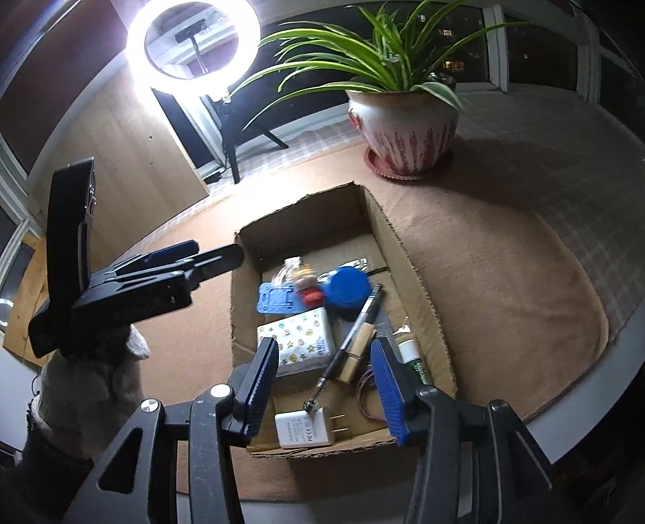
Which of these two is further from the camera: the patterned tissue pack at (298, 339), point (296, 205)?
point (296, 205)

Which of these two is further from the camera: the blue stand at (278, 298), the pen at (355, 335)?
blue stand

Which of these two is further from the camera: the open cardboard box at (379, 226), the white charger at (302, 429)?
open cardboard box

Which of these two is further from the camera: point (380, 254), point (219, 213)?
point (219, 213)

